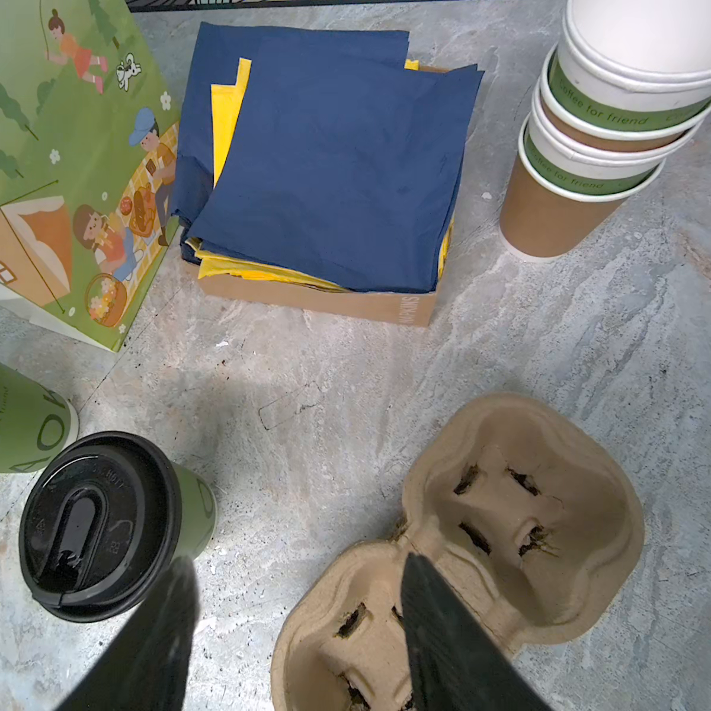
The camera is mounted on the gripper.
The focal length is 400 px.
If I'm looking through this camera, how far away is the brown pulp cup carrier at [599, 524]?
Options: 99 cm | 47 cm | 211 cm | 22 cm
22 cm
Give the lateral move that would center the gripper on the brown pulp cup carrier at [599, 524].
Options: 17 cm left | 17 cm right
17 cm right
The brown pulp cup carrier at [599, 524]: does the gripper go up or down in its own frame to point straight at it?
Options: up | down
down
